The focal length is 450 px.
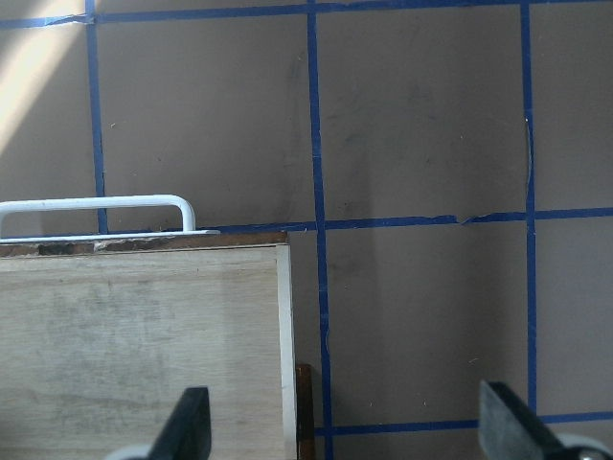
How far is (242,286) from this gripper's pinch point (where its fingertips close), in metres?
0.238

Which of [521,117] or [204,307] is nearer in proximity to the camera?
[204,307]

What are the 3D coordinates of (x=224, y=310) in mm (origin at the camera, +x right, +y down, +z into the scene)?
(-72, 68, 387)

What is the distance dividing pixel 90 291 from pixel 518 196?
0.450 metres

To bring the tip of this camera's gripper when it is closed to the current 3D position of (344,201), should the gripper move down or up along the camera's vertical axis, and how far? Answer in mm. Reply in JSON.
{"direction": "up", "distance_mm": 91}

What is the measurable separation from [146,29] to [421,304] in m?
0.433

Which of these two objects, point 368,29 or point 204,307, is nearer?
point 204,307

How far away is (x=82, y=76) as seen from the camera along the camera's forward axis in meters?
0.489

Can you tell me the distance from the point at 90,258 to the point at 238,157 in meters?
0.203

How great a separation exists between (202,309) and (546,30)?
0.469 metres

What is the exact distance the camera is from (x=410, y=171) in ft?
1.631

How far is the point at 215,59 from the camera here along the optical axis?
489mm

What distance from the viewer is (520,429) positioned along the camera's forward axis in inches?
4.59

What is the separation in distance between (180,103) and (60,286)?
229 millimetres

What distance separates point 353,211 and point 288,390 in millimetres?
226

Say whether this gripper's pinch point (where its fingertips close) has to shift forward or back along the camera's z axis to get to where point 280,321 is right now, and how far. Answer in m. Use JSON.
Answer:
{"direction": "forward", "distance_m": 0.188}

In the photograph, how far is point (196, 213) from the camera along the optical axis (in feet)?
1.639

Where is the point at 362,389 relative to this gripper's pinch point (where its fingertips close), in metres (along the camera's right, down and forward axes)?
(0.051, 0.124, 0.351)

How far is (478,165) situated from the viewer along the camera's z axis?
1.631 feet

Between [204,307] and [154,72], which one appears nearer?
[204,307]

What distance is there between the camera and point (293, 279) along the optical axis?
504 millimetres

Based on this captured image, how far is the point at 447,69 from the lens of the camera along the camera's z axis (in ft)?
1.609

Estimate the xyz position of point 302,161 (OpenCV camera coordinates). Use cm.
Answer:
(-0.6, -7.8, 49.6)

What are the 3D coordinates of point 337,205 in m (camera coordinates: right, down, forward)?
(0.034, -0.029, 0.499)

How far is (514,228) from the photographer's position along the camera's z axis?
502 mm
